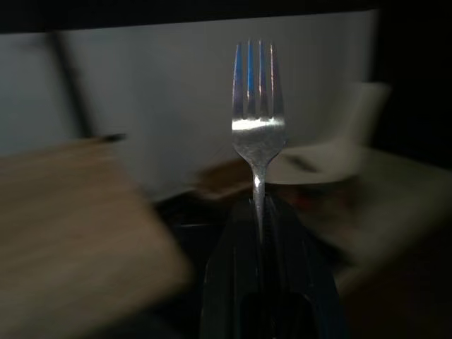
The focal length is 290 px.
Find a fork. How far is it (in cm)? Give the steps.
Pixel: (259, 139)
Edge pixels: (233, 144), (286, 139)
Apparent size = sqrt((286 - 233)**2 + (144 - 139)**2) = 53 px
Physical size ~ 2.2 cm
Depth = focal length * physical size / apparent size = 290 * 2.2 / 53 = 12.0 cm
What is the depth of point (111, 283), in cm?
26.0
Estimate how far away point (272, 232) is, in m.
0.08
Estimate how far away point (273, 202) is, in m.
0.09
